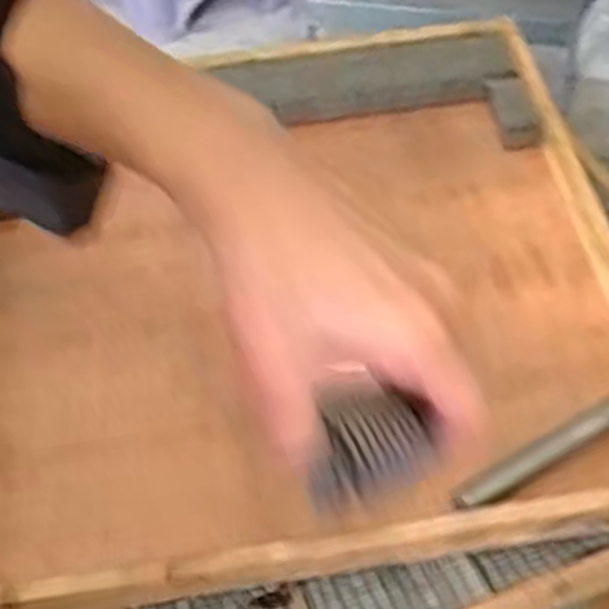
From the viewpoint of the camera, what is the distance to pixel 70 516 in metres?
0.521

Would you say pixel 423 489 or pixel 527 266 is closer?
pixel 423 489

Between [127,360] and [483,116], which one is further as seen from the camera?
[483,116]

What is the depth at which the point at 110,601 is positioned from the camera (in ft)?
1.561

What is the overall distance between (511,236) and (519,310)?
6.7cm

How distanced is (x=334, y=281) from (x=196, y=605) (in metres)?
0.247

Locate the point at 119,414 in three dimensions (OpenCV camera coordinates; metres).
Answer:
(-0.103, 0.062, 0.546)

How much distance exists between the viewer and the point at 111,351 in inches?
22.62

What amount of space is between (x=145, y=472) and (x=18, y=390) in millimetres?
94

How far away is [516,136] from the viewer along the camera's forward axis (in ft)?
2.211

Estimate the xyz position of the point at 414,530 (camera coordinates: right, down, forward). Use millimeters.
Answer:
(54, 111, 475)

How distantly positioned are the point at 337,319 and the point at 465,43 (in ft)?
1.490

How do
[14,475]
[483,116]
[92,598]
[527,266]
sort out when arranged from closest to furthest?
1. [92,598]
2. [14,475]
3. [527,266]
4. [483,116]

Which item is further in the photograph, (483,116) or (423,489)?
(483,116)

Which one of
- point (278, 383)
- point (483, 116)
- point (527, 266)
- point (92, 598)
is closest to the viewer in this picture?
point (278, 383)

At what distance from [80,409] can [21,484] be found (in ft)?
0.169

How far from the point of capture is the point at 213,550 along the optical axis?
0.476 m

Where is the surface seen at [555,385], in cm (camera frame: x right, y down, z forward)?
(14.1, 4.5, 54.5)

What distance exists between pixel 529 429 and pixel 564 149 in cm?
22.4

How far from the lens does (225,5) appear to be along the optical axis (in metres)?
1.832

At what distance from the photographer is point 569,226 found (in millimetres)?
627

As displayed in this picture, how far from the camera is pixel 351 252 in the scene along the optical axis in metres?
0.320

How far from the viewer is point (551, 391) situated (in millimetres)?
543
